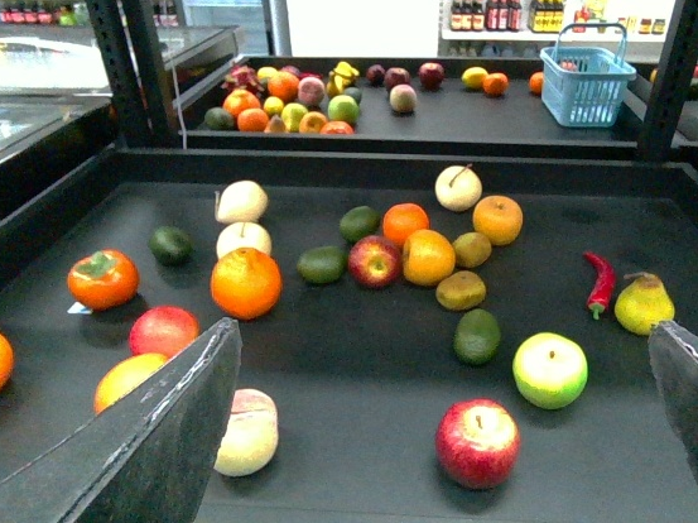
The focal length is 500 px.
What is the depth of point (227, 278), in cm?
68.5
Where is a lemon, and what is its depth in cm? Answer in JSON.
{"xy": [473, 75], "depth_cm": 175.4}
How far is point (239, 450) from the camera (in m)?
0.488
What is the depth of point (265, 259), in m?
0.719
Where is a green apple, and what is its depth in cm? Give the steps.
Location: (549, 365)
Endpoints: (515, 354), (583, 387)
Span in the image = sqrt((583 - 515)**2 + (387 - 354)**2) = 76 px
Actual span ~ 8.3 cm
Depth = focal length * actual span / span in the image = 500 * 8.3 / 76 = 54.6 cm
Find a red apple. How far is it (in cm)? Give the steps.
Location: (477, 433)
Endpoints: (436, 443), (519, 443)
Span in the image = 519 - 436 = 83 px
Actual span ~ 8.2 cm
Depth = focal length * actual span / span in the image = 500 * 8.2 / 83 = 49.4 cm
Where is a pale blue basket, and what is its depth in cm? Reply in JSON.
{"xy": [583, 96], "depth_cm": 140.2}
